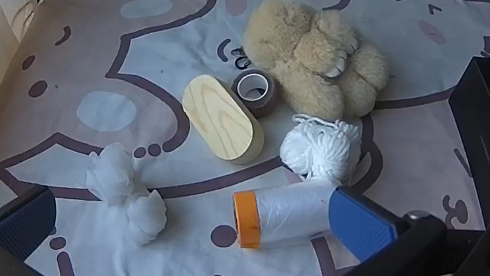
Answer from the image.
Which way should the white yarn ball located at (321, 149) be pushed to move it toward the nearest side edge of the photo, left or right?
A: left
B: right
B
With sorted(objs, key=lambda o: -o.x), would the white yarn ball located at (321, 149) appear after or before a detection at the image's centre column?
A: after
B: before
B
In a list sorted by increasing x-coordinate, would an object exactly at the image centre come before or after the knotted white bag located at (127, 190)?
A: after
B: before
A
